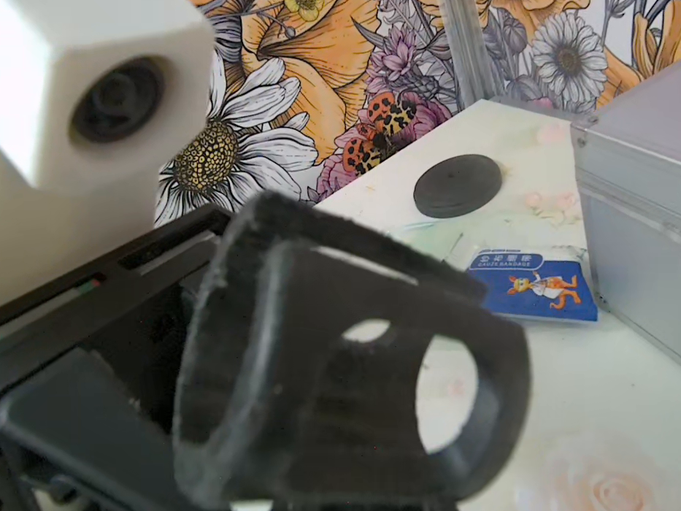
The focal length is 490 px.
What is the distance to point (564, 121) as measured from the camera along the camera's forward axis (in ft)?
2.064

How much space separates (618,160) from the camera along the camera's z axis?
29.3 centimetres

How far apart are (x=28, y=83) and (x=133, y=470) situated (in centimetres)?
7.1

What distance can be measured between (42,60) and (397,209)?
1.902 ft

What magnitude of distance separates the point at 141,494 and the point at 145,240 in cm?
6.8

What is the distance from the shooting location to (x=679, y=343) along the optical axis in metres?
0.329

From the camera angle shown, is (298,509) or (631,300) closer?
(298,509)

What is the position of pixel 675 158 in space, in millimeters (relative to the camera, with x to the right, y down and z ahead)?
(183, -50, 256)

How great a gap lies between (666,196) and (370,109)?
546 mm

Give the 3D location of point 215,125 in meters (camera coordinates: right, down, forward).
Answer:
(-0.172, -0.169, 0.683)

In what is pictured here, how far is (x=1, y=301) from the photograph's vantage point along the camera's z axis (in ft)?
0.408

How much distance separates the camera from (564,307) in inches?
15.19

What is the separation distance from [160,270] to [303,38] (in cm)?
61.6

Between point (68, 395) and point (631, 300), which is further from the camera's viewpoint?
point (631, 300)

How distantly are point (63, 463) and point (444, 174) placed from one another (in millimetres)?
574

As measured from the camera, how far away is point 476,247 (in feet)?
1.685

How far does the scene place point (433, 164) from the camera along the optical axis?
2.139 ft

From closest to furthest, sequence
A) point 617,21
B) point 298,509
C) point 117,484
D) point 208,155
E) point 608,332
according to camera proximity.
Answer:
point 298,509
point 117,484
point 608,332
point 617,21
point 208,155

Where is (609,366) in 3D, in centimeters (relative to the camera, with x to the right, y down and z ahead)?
(20.3, 7.7, 36.4)

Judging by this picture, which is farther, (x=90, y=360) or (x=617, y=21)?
(x=617, y=21)

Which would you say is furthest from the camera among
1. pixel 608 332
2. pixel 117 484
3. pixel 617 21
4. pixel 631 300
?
pixel 617 21

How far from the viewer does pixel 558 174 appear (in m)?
0.553

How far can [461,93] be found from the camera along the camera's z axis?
0.816 meters
